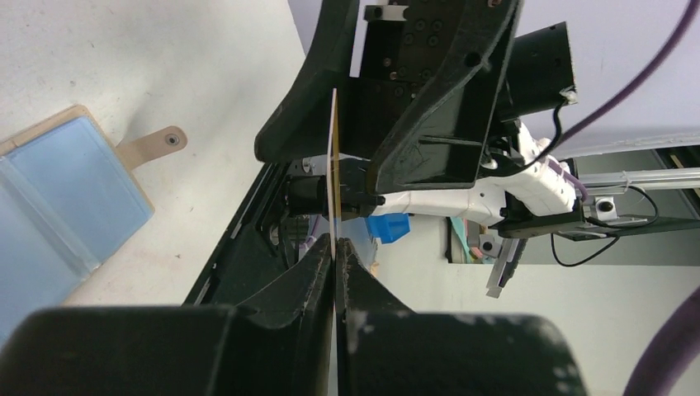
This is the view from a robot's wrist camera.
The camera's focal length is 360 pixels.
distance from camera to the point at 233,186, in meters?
Roughly 0.443 m.
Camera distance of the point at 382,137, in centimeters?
Roughly 22.3 cm.
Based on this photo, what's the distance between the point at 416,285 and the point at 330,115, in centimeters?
Roughly 264.1 cm.
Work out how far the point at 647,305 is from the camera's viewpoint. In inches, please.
Roughly 88.2 in.
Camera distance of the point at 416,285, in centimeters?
Roughly 270.4 cm.
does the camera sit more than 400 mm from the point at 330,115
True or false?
False.
